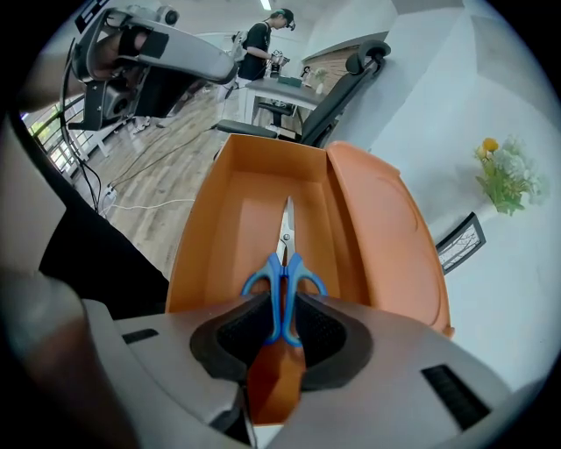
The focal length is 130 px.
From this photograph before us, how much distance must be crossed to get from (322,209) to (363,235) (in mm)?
82

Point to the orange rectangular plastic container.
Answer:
(218, 223)

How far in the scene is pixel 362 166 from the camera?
0.498 feet

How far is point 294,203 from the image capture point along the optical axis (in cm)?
17.3

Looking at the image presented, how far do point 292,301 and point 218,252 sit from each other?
0.09 m

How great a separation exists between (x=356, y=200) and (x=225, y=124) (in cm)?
63.1

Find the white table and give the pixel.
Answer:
(518,288)

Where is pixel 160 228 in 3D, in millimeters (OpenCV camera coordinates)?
(-953, 27, 838)

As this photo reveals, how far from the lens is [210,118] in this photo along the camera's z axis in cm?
172.5

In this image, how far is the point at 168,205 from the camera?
0.94 m

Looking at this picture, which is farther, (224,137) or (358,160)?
(224,137)

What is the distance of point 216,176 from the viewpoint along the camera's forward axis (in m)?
0.13

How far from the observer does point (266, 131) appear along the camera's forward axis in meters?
0.51

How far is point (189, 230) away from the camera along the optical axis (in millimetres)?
89

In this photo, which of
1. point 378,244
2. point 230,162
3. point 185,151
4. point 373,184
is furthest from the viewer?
point 185,151

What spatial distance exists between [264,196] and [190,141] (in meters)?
1.97

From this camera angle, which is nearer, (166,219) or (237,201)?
(237,201)

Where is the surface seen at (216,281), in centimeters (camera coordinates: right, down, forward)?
(-6.3, 5.6, 11.6)

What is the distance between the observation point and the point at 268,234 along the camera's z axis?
14.7 centimetres
